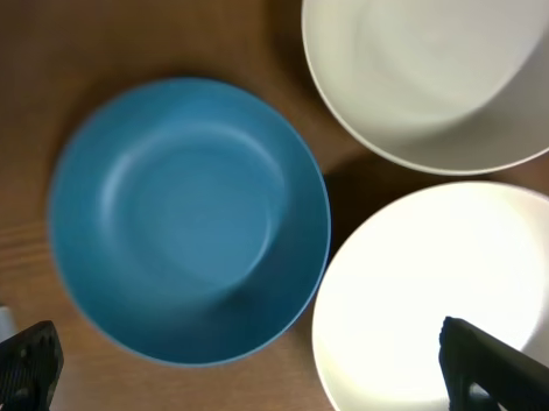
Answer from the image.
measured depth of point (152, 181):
30.5 centimetres
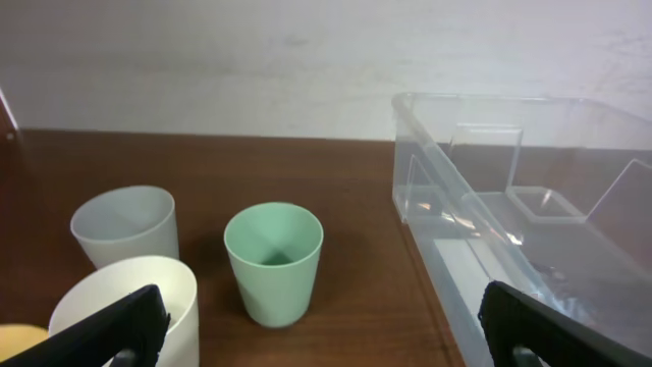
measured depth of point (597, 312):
30.5 centimetres
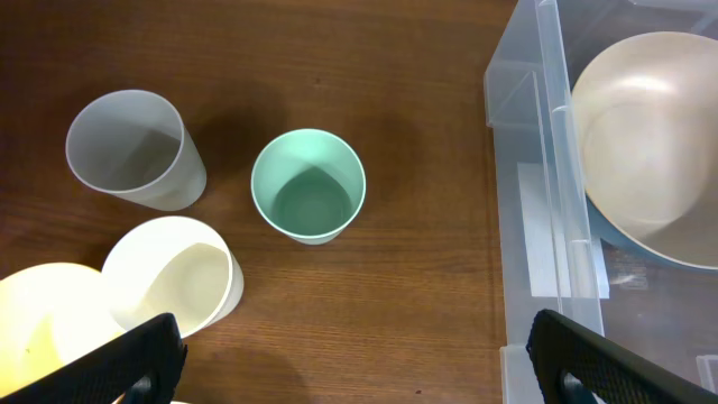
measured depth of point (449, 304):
31.0 centimetres
